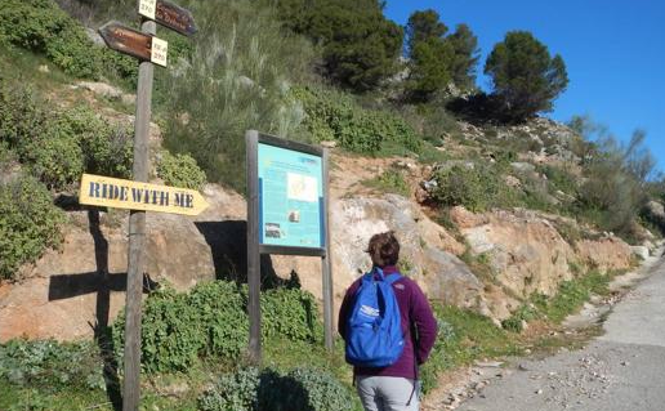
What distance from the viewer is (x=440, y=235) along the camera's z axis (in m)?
11.5

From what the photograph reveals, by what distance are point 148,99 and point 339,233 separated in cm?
511

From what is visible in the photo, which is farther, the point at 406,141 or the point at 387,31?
the point at 387,31

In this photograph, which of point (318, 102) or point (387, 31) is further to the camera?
point (387, 31)

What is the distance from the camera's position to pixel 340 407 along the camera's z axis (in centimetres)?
497

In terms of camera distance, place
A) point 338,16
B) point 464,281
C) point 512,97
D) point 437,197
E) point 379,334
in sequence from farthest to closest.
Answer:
point 512,97 → point 338,16 → point 437,197 → point 464,281 → point 379,334

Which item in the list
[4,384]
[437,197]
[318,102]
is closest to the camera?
[4,384]

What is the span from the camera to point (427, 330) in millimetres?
3623

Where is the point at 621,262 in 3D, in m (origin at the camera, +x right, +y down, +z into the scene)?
(8.44, 1.65, 17.24)

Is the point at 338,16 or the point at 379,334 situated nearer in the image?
the point at 379,334

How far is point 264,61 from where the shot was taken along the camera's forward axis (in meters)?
14.1

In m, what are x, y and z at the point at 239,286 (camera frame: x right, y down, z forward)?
(-1.02, 0.89, 6.46)

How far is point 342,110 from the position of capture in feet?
50.2

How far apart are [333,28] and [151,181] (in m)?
20.9

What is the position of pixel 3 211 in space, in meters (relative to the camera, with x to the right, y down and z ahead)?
(-3.01, 0.06, 5.39)

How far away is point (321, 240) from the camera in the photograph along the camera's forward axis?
22.1ft

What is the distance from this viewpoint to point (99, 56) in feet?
35.0

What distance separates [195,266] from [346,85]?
2022 cm

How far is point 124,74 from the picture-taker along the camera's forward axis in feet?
37.0

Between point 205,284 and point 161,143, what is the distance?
3412mm

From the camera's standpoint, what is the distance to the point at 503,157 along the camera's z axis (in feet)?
68.1

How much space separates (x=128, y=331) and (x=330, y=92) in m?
14.0

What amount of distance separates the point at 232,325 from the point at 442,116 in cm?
2218
